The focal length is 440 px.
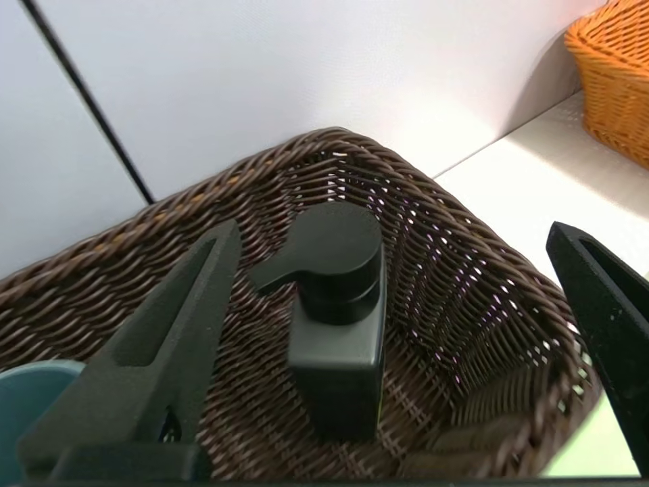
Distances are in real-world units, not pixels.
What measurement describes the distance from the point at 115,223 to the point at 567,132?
38.4 centimetres

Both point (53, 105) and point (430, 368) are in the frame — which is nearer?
point (53, 105)

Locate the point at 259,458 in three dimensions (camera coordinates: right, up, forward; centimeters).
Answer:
(-3.5, -12.0, 24.4)

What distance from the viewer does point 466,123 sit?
0.357 metres

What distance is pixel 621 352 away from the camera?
8.4 centimetres

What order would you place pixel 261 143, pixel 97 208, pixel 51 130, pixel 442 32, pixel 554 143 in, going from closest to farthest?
1. pixel 51 130
2. pixel 97 208
3. pixel 261 143
4. pixel 442 32
5. pixel 554 143

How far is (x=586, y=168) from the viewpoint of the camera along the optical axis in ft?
1.187

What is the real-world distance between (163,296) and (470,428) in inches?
6.41

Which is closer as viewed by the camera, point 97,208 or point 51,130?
point 51,130

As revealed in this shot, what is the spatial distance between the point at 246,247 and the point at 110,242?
0.074 m

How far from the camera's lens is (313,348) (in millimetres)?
166

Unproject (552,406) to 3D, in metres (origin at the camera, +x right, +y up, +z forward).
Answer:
(0.086, -0.062, 0.156)

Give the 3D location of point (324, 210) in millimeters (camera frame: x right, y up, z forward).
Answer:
(0, 13, 168)

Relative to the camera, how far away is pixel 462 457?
0.558 feet

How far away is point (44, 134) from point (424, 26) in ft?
0.708

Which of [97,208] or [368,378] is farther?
[97,208]

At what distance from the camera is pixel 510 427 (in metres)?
0.161

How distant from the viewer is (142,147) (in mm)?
218

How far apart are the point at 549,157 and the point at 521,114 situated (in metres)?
0.051

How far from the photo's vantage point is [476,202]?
14.03 inches

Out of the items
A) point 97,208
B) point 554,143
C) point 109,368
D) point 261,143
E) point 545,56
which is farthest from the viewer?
point 554,143

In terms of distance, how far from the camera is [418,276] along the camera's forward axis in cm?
25.0

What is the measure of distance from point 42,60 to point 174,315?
142 mm
